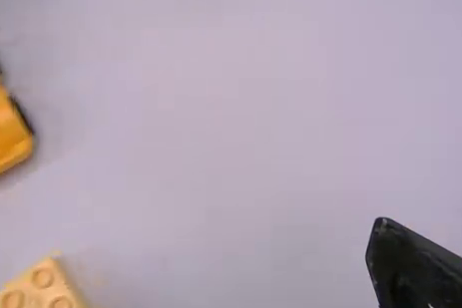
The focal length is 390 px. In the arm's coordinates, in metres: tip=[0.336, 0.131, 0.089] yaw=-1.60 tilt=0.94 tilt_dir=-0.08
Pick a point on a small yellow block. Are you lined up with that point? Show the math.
Small yellow block: at (39, 304)
Spot straight below the gripper: (163, 277)
Offset right in the picture ≈ -0.058 m
Offset up in the picture ≈ -0.013 m
Picture right, in the arm's axes = (cos(yaw), sin(yaw)) = (cos(-1.60), sin(-1.60)) = (-0.029, -1.000)
Picture up, in the arm's axes = (-sin(yaw), cos(yaw)) = (1.000, -0.029)
Move = offset right * picture right + offset up * picture up = -0.058 * (-0.029, -1.000) + (-0.013) * (1.000, -0.029) = (-0.011, 0.058) m
Target = tip + move = (0.336, 0.131) + (-0.011, 0.058) = (0.325, 0.189) m
Distance to move = sqrt((-0.011)^2 + 0.058^2) = 0.059 m
Lined up (within 0.02 m)? 0.059 >= 0.02, so no
